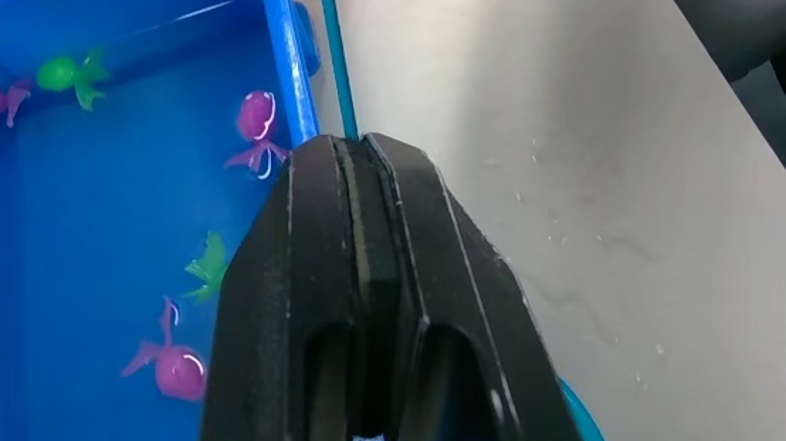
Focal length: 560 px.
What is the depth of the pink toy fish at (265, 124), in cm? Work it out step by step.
Physical size ~ 3.8 cm
Opposite edges: (252, 171), (273, 97)
Size in pixels = sqrt((273 - 252)**2 + (171 - 97)**2) = 77 px
Depth = focal length * physical size / size in pixels = 560 * 3.8 / 77 = 27.6 cm
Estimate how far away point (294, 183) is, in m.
0.070
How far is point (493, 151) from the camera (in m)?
0.266
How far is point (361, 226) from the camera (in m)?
0.066
